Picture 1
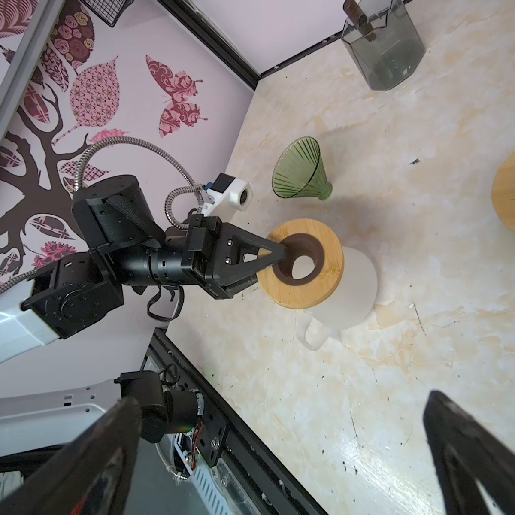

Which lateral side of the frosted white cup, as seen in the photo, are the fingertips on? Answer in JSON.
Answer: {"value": "left"}
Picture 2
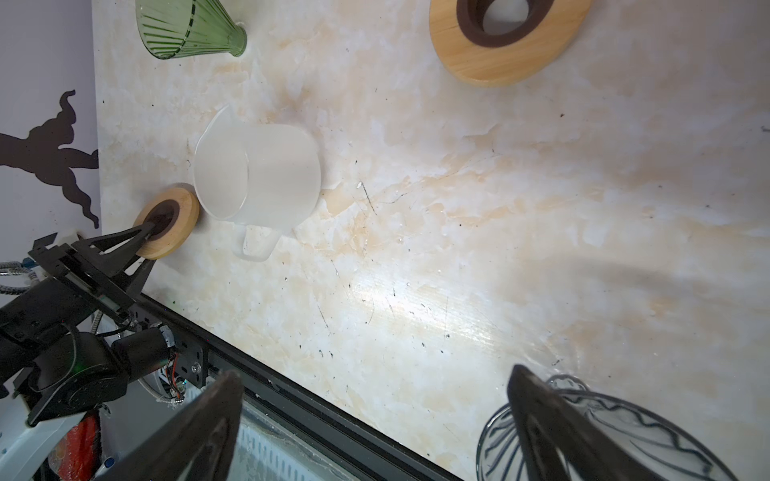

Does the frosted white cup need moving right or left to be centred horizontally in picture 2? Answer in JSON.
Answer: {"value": "right"}
